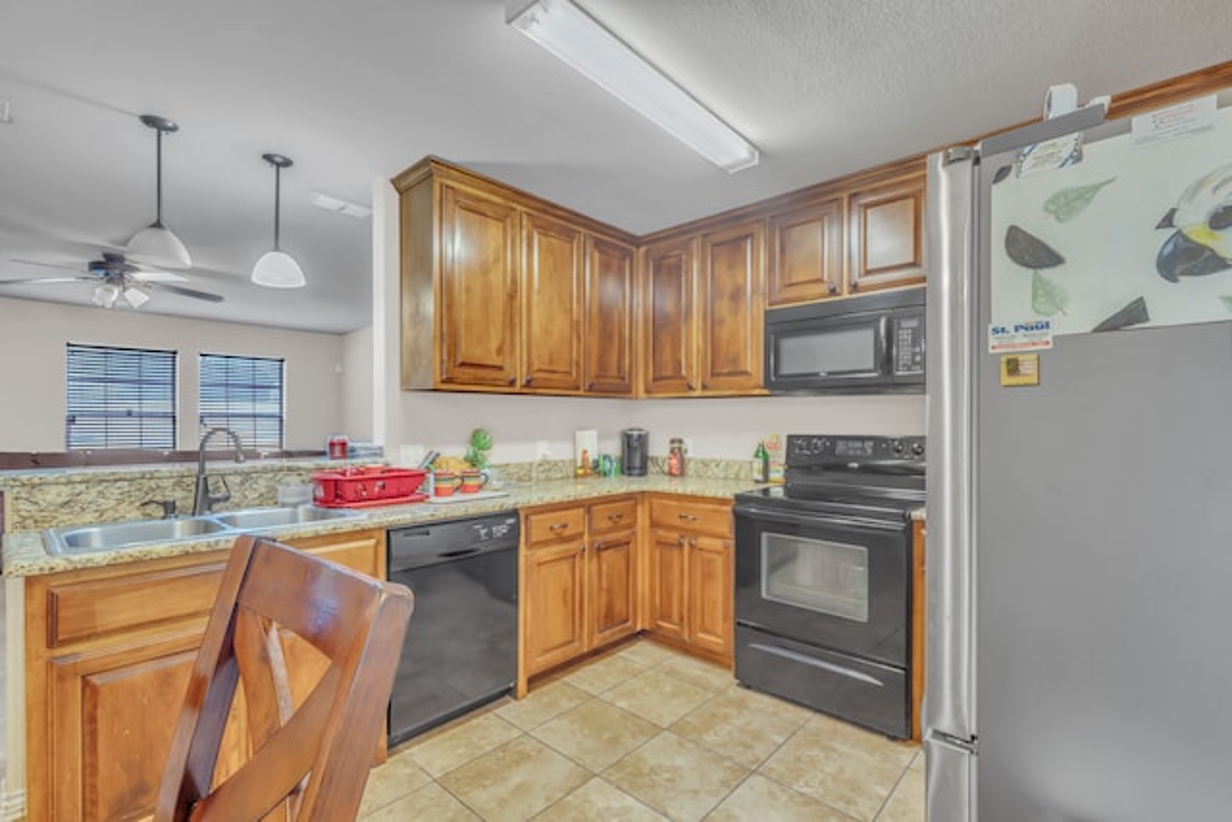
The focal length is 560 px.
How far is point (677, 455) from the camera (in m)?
3.529
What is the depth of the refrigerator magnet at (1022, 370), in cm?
97.2
